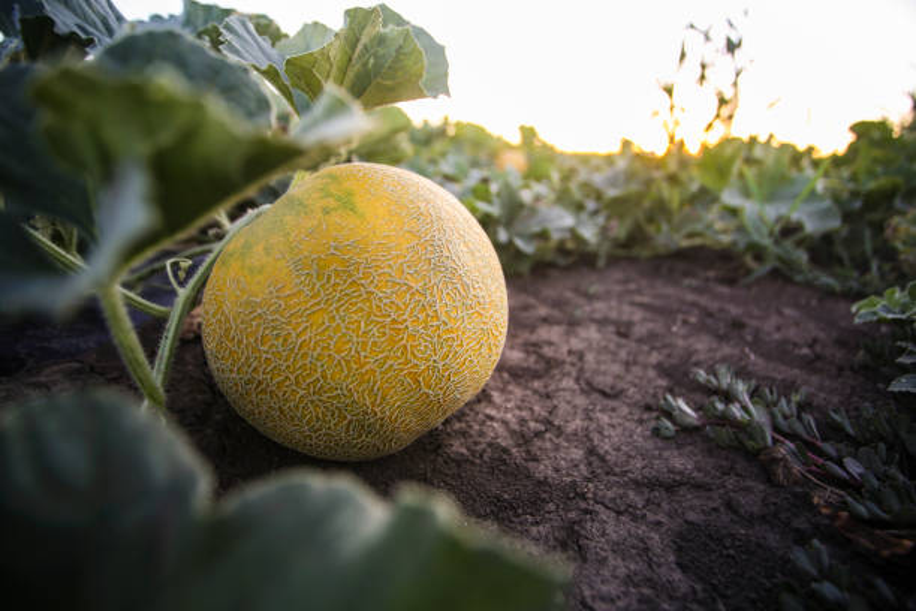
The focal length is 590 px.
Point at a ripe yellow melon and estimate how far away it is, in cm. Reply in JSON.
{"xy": [355, 313], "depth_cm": 29.9}
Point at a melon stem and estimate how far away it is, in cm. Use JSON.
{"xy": [190, 301], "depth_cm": 30.4}
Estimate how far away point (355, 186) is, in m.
0.32
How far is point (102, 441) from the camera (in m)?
0.16
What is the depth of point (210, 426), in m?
0.37
